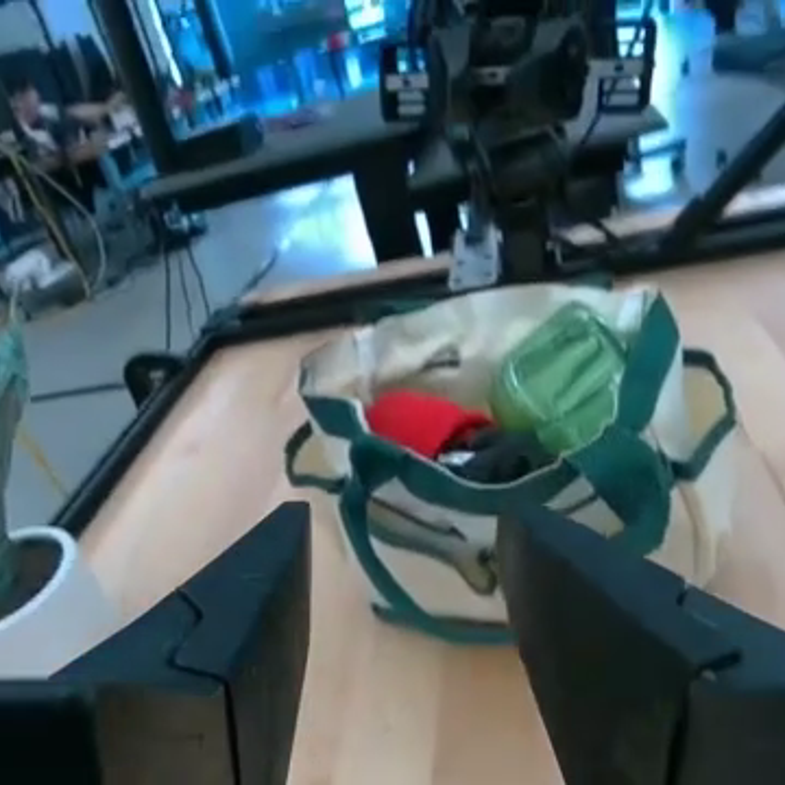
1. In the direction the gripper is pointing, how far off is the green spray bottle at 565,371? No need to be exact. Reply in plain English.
Along the gripper's pointing direction, the green spray bottle at 565,371 lies ahead of the fingertips by 0.21m.
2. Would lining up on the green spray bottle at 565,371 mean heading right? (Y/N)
Y
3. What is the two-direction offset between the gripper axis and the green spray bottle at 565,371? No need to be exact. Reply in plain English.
The alignment correction needed for the green spray bottle at 565,371 in the gripper's frame is 0.09m to the right and 0.04m down.
